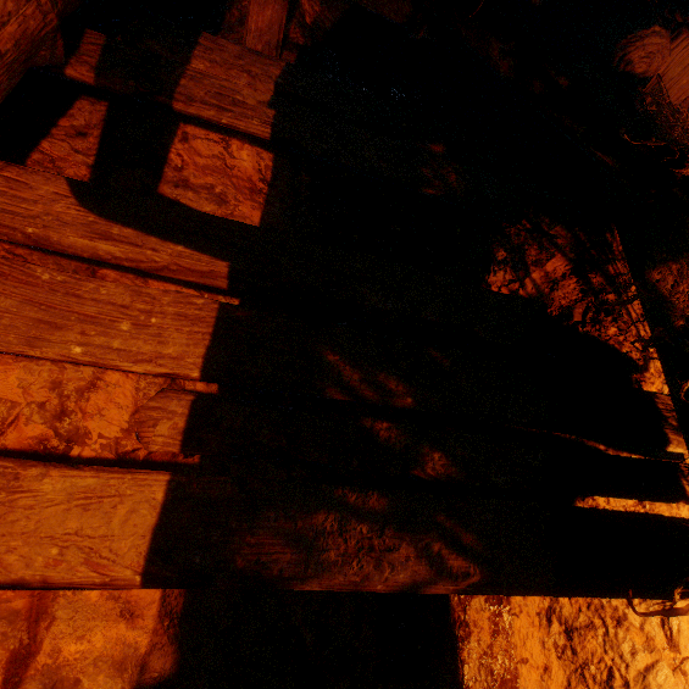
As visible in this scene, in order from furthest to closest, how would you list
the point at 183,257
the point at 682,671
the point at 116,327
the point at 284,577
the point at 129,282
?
the point at 682,671 → the point at 129,282 → the point at 183,257 → the point at 116,327 → the point at 284,577

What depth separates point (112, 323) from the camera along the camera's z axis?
1.08 m

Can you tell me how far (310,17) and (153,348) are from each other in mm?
1974

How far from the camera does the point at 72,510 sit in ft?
2.93

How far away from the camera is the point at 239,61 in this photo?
1.65 metres

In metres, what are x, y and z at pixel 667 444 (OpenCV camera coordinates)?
(1.28, 0.40, 1.50)

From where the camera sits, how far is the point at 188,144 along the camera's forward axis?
5.19 feet

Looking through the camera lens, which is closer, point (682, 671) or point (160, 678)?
point (160, 678)

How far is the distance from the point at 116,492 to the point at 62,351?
1.25ft

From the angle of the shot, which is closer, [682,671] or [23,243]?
[23,243]

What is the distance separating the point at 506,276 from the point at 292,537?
1682 millimetres

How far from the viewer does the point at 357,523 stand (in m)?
1.05

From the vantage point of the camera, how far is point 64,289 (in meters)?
1.08

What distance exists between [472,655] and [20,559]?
145 centimetres

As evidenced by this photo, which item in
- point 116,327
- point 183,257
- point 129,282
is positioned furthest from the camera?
point 129,282

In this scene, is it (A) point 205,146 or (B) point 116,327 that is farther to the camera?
(A) point 205,146

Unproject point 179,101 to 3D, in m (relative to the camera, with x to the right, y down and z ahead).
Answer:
(-0.61, -0.91, 1.47)

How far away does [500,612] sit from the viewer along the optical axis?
61.9 inches

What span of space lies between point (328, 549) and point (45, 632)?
2.10 ft

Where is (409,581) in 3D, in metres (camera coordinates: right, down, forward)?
(0.17, 0.62, 1.03)

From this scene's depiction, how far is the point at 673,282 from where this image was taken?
4.66 feet

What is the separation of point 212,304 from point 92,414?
44cm

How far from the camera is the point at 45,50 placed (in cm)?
127
